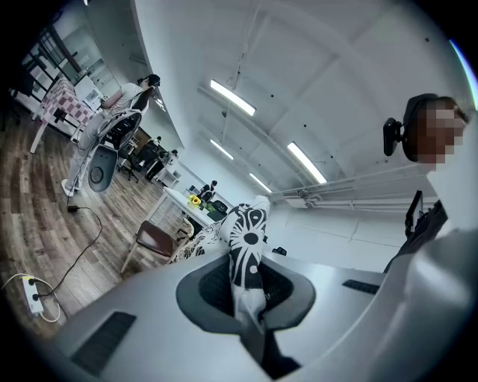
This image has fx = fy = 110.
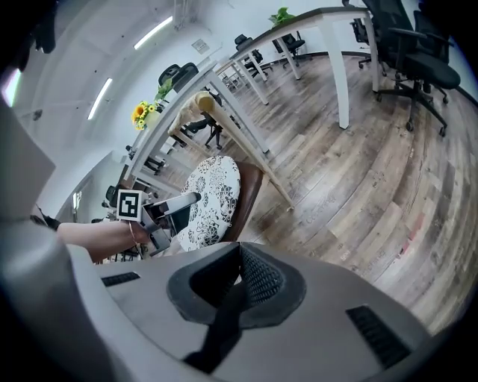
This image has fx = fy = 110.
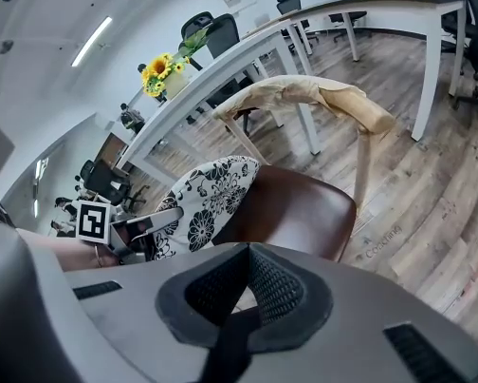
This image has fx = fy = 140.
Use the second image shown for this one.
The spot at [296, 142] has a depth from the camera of 83 cm.
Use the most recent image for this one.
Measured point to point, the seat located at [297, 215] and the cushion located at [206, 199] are 23 cm apart.
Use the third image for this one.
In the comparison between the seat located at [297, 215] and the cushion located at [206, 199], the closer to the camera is the cushion.
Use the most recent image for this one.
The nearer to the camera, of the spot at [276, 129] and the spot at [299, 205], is the spot at [299, 205].
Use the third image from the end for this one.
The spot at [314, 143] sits 246 cm from the camera.
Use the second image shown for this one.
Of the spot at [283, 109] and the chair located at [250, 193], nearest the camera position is the chair located at [250, 193].
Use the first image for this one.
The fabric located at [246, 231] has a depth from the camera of 9 cm.
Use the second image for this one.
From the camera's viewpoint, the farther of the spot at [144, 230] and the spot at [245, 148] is the spot at [245, 148].
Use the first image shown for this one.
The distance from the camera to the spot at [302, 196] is 363 cm.
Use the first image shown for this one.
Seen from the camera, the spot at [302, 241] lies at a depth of 306 cm.
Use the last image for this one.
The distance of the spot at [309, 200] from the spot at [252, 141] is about 111 cm.
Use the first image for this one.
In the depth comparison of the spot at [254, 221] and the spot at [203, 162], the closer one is the spot at [254, 221].
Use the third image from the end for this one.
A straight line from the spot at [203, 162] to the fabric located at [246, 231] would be 579 cm long.
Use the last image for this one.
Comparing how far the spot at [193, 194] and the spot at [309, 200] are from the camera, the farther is the spot at [309, 200].
